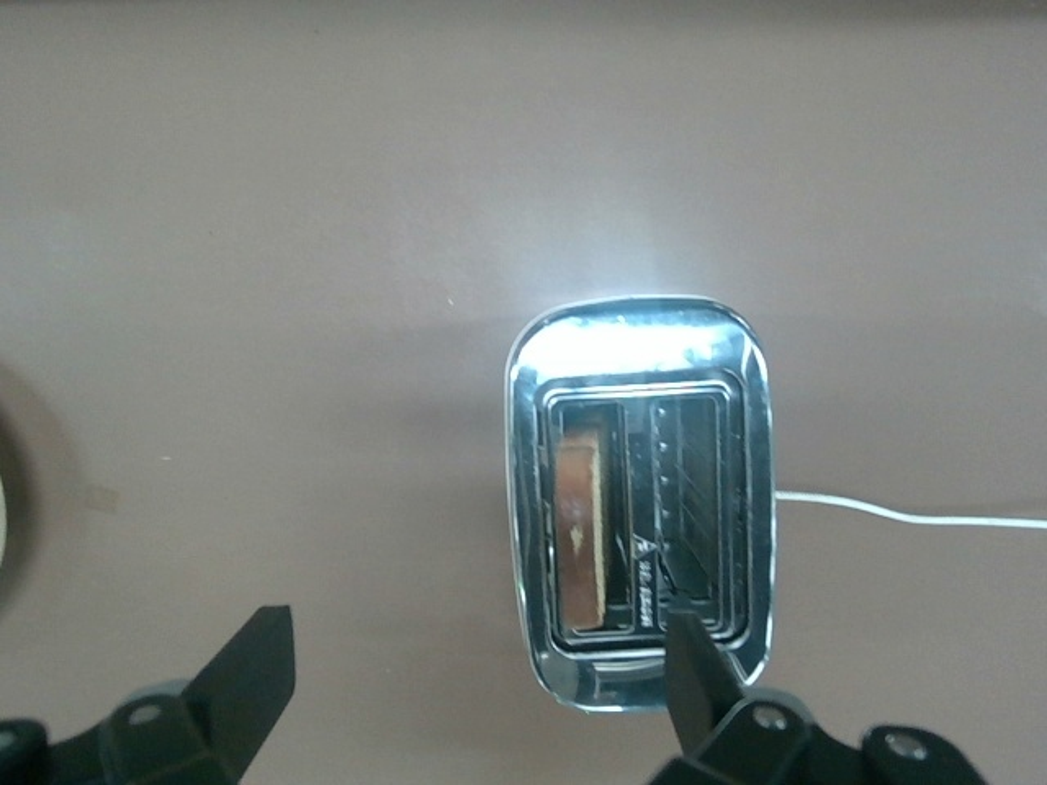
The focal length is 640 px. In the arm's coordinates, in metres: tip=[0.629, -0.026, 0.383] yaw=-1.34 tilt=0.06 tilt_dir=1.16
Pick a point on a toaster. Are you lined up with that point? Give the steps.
Toaster: pixel (720, 354)
Spot straight below the gripper: (521, 468)
Offset right in the picture ≈ 0.113 m
Offset up in the picture ≈ 0.065 m
Picture right, in the arm's axes = (cos(yaw), sin(yaw)) = (cos(-1.34), sin(-1.34)) = (0.229, -0.973)
Picture up, in the arm's axes = (-sin(yaw), cos(yaw)) = (0.973, 0.229)
Move = offset right × picture right + offset up × picture up = 0.113 × (0.229, -0.973) + 0.065 × (0.973, 0.229) = (0.089, -0.095) m
New position = tip + move = (0.629, -0.026) + (0.089, -0.095) = (0.718, -0.121) m
Length of the move = √(0.089² + (-0.095)²) = 0.130 m
Lined up (within 0.02 m)? 0.130 ≥ 0.02, so no
